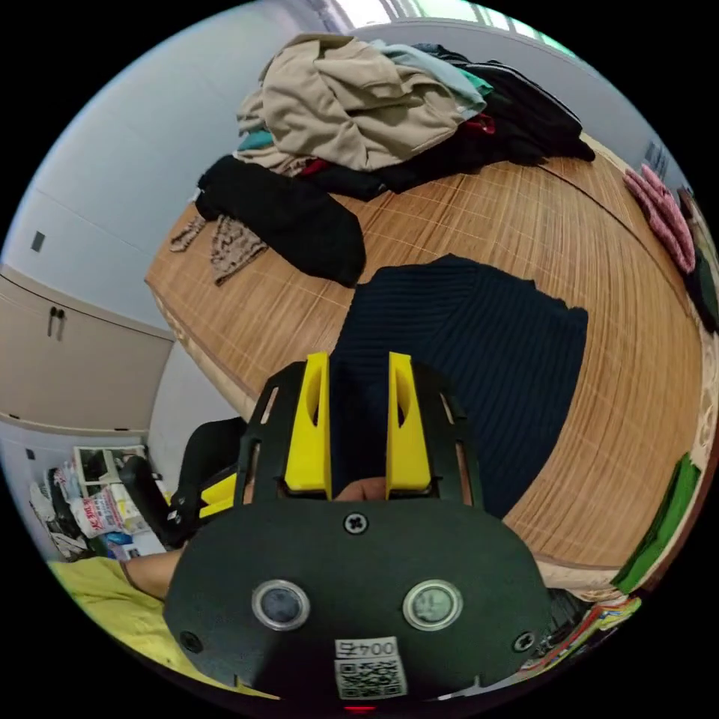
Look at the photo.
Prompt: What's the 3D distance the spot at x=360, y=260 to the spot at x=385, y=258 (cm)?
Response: roughly 4cm

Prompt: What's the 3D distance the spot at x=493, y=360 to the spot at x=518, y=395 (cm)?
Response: roughly 5cm

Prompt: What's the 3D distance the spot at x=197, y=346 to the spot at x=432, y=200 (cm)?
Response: roughly 57cm

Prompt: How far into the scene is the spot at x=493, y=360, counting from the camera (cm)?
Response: roughly 20cm

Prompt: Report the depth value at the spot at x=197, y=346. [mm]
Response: roughly 384mm

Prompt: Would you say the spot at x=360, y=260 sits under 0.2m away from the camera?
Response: no

